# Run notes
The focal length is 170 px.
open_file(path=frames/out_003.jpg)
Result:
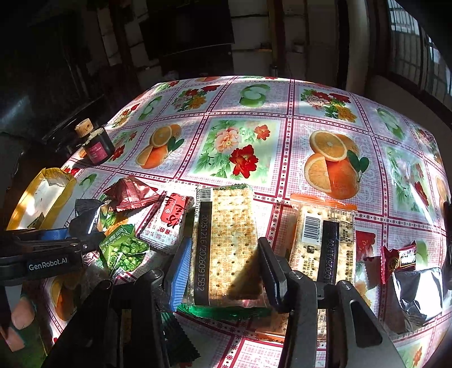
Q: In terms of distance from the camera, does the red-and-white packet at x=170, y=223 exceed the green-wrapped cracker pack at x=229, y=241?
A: Yes
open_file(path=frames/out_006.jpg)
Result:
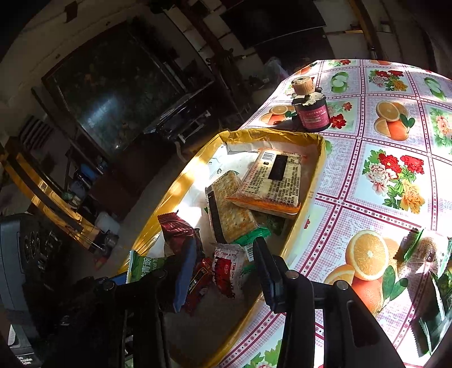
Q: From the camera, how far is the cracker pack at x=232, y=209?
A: Approximately 17.9 centimeters.
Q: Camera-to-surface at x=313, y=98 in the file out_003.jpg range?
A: 21.9 centimeters or so.
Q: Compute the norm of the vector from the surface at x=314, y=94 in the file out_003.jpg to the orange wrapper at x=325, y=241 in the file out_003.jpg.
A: They're about 24.6 centimeters apart.
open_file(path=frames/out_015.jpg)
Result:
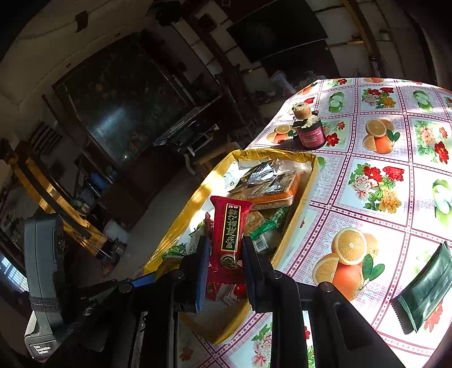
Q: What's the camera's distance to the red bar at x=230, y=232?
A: The depth is 11.6 centimeters.
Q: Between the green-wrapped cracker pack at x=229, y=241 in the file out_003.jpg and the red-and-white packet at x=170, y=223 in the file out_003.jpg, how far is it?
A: Somewhere around 5.9 centimeters.
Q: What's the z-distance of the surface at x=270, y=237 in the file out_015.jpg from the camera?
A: It's about 22.0 centimeters away.
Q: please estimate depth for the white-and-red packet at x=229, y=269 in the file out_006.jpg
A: The white-and-red packet at x=229, y=269 in the file out_006.jpg sits about 14.7 centimeters away.
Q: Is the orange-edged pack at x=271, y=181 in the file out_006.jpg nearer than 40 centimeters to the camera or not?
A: Yes
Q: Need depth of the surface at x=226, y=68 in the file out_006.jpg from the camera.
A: It's about 120.1 centimeters away.
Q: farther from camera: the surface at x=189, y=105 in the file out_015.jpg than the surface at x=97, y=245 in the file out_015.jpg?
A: Yes
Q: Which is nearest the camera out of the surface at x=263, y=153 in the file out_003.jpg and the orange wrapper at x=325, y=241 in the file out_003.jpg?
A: The closer one is the orange wrapper at x=325, y=241 in the file out_003.jpg.
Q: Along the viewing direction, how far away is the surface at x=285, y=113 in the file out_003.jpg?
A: Its depth is about 21.2 centimeters.
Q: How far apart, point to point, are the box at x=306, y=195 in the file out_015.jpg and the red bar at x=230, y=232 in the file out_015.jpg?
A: 14.5 centimeters
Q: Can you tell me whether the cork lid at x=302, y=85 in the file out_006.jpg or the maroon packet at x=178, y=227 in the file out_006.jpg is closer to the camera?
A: The maroon packet is closer.
